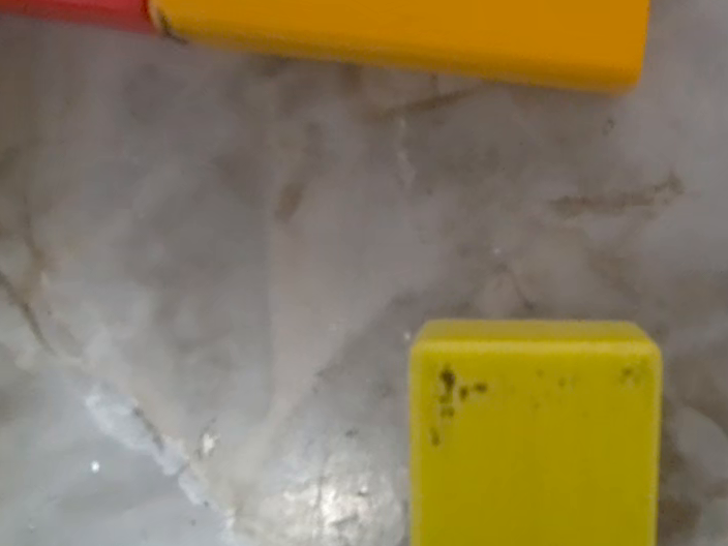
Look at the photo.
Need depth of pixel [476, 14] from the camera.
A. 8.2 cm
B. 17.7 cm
A

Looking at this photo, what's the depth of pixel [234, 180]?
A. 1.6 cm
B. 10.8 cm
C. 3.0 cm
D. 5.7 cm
B

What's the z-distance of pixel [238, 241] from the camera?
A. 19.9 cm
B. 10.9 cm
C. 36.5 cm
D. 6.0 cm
B

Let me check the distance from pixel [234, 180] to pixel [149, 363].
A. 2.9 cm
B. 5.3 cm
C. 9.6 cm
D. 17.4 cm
A

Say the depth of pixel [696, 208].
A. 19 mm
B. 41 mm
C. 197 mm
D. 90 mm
D

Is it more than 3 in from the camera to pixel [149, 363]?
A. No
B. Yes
B

